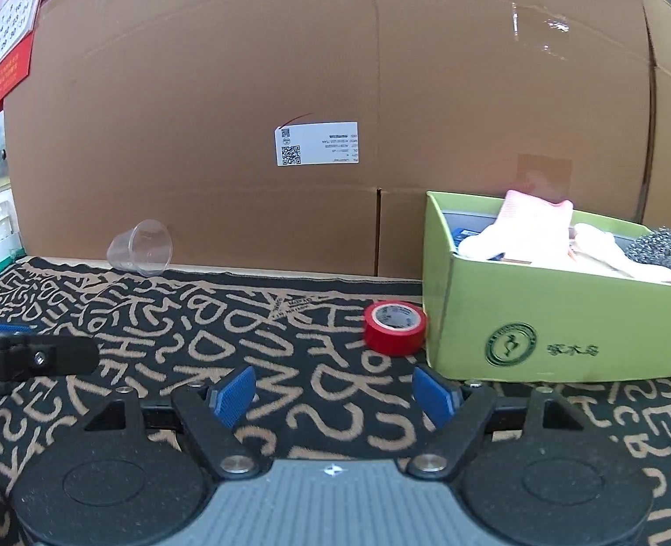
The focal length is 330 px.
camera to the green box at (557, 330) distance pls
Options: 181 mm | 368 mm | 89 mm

181 mm

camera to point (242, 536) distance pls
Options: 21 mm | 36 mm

36 mm

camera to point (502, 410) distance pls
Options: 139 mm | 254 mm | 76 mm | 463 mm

76 mm

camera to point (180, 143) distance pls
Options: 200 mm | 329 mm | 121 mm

329 mm

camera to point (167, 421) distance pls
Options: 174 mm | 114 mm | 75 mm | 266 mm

75 mm

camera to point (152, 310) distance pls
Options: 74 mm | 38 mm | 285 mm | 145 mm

285 mm

